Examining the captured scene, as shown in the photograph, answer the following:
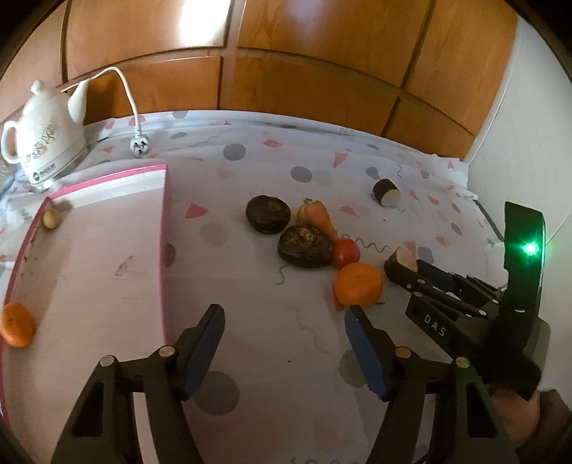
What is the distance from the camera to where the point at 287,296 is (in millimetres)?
173

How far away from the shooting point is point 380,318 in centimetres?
17.6

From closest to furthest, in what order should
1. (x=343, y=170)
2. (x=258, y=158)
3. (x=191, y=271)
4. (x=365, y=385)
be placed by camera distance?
(x=365, y=385)
(x=191, y=271)
(x=258, y=158)
(x=343, y=170)

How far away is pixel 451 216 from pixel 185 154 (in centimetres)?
48.0

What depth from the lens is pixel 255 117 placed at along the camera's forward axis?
368mm

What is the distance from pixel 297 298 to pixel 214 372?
0.086 meters

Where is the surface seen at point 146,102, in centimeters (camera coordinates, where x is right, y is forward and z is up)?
(-27.2, 29.8, 28.9)

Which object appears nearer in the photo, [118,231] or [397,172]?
[118,231]

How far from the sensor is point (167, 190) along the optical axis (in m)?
0.201

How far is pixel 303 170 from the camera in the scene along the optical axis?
29.9 cm

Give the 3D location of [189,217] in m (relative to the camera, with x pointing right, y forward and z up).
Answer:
(-0.093, 0.202, 0.031)

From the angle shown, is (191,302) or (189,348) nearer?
(189,348)

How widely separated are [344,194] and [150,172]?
0.816ft

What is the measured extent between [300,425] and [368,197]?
29.2cm

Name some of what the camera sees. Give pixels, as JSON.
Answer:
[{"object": "small tan fruit", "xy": [51, 218]}, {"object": "pink-rimmed tray", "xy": [164, 228]}, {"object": "white kettle", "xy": [43, 143]}]

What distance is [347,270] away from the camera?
169 mm

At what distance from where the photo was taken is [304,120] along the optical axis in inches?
15.41

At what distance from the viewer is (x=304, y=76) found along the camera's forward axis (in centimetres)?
32.8
